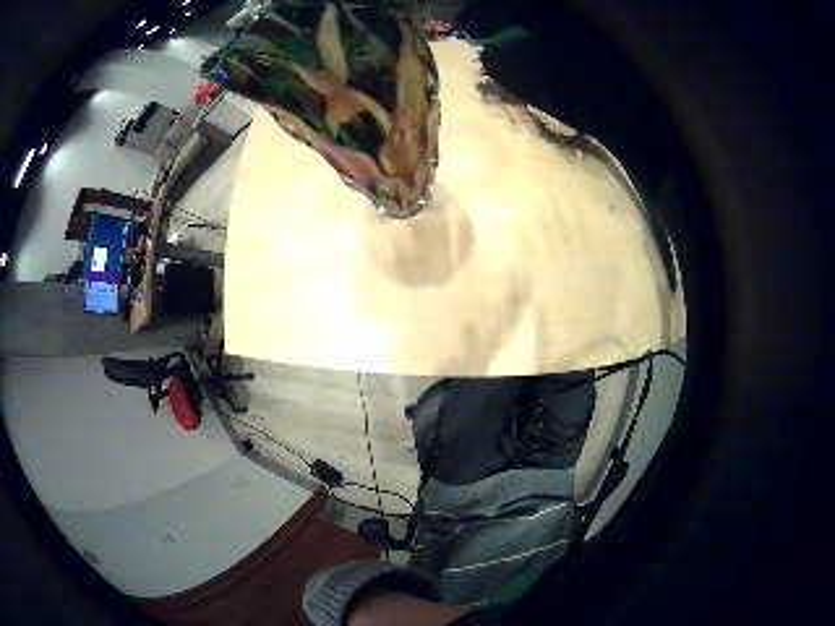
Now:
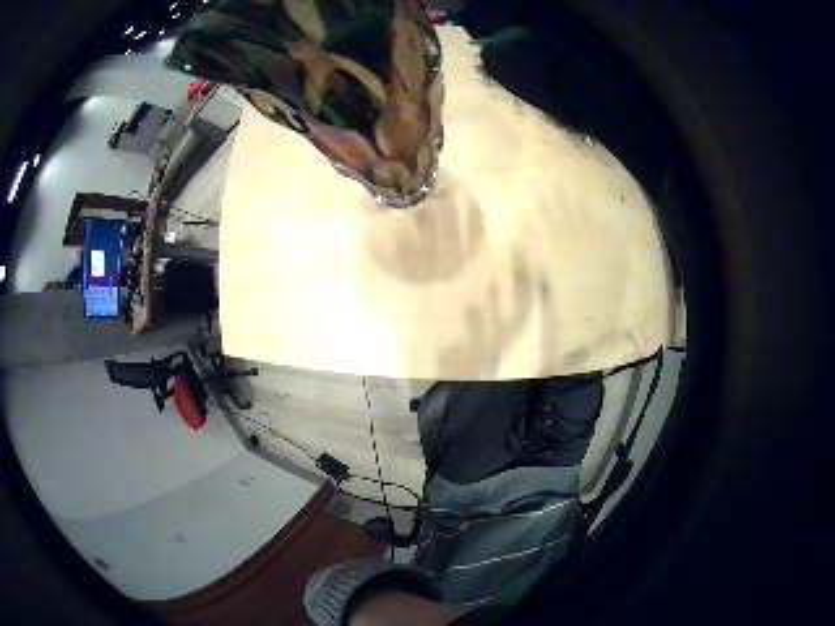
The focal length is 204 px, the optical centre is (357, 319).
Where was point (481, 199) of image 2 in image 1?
[475, 209]
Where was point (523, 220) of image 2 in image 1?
[512, 229]
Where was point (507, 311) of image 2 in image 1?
[500, 312]
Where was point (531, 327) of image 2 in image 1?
[523, 327]
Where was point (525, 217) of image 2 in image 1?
[515, 227]
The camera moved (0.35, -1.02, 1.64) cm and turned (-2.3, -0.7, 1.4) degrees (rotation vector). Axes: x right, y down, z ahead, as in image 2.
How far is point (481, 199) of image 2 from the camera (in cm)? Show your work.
In image 1: (475, 209)
Lens distortion: too large to triangulate
Depth by eye ≈ 16.8 cm
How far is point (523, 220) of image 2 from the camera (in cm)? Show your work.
In image 1: (512, 229)
Lens distortion: too large to triangulate
Depth by eye ≈ 15.1 cm
